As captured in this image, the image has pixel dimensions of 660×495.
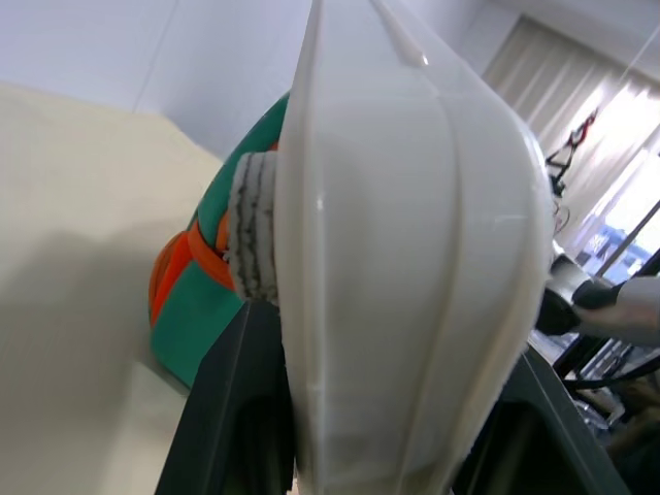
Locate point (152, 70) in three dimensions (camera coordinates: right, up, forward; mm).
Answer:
(-322, 324, 731)

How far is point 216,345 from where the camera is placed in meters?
0.066

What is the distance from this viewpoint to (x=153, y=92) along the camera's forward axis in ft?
2.480

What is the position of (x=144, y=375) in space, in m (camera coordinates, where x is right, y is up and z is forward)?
(-0.111, -0.076, 0.242)

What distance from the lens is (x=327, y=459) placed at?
0.198 feet

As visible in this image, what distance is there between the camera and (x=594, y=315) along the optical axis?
404 mm

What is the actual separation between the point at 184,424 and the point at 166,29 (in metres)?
0.814

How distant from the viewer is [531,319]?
0.061m

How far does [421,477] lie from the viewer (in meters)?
0.062

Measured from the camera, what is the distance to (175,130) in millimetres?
754

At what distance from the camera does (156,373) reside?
24.7cm

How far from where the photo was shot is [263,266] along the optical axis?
0.064 m

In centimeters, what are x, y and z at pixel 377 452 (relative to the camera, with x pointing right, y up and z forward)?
(0.7, -3.0, 6.0)
